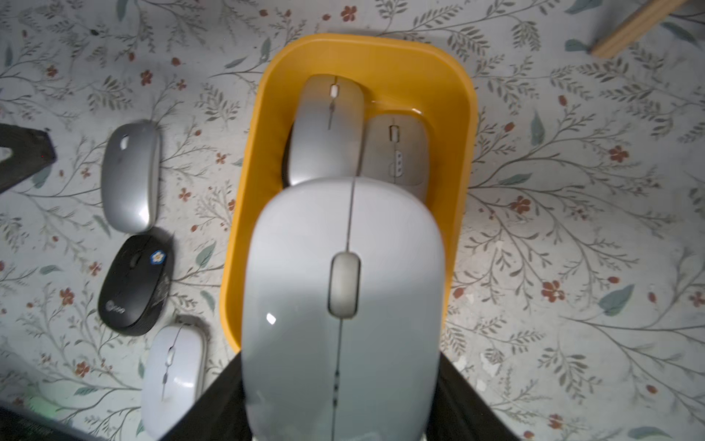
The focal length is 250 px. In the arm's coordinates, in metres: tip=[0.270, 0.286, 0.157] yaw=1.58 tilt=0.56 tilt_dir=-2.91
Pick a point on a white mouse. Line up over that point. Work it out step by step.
White mouse: pixel (343, 305)
Where the gripper would land: (343, 357)
Gap right in the image ≈ 0.004 m
Gap up in the image ≈ 0.025 m
Image right, in the arm's axes = (cos(yaw), sin(yaw)) = (cos(1.58), sin(1.58)) = (-0.009, 1.000)
Image up, in the arm's axes = (-sin(yaw), cos(yaw)) = (-1.000, -0.009)
Move = gap right × image right + gap up × image up = 0.004 × (-0.009, 1.000) + 0.025 × (-1.000, -0.009) = (-0.025, 0.004) m
New position = tip + move = (0.270, 0.286) + (-0.025, 0.004) = (0.245, 0.290) m
Distance to move = √((-0.025)² + 0.004²) = 0.025 m
Lined up already (within 0.02 m)? 0.025 ≥ 0.02, so no
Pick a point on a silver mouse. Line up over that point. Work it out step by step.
Silver mouse: pixel (324, 129)
Where the gripper would land: (343, 357)
Gap right in the image ≈ -0.029 m
Gap up in the image ≈ 0.122 m
Image right, in the arm's axes = (cos(yaw), sin(yaw)) = (cos(1.58), sin(1.58)) = (-0.009, 1.000)
Image up, in the arm's axes = (-sin(yaw), cos(yaw)) = (-1.000, -0.009)
Move = gap right × image right + gap up × image up = -0.029 × (-0.009, 1.000) + 0.122 × (-1.000, -0.009) = (-0.122, -0.030) m
New position = tip + move = (0.270, 0.286) + (-0.122, -0.030) = (0.148, 0.256) m
Distance to move = √((-0.122)² + (-0.030)²) = 0.126 m
Lined up already (within 0.02 m)? 0.126 ≥ 0.02, so no
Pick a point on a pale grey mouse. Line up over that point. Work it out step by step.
Pale grey mouse: pixel (397, 153)
Where the gripper would land: (343, 357)
Gap right in the image ≈ 0.029 m
Gap up in the image ≈ 0.108 m
Image right, in the arm's axes = (cos(yaw), sin(yaw)) = (cos(1.58), sin(1.58)) = (-0.009, 1.000)
Image up, in the arm's axes = (-sin(yaw), cos(yaw)) = (-1.000, -0.009)
Move = gap right × image right + gap up × image up = 0.029 × (-0.009, 1.000) + 0.108 × (-1.000, -0.009) = (-0.108, 0.028) m
New position = tip + move = (0.270, 0.286) + (-0.108, 0.028) = (0.162, 0.314) m
Distance to move = √((-0.108)² + 0.028²) = 0.112 m
Lined up already (within 0.02 m)? 0.112 ≥ 0.02, so no
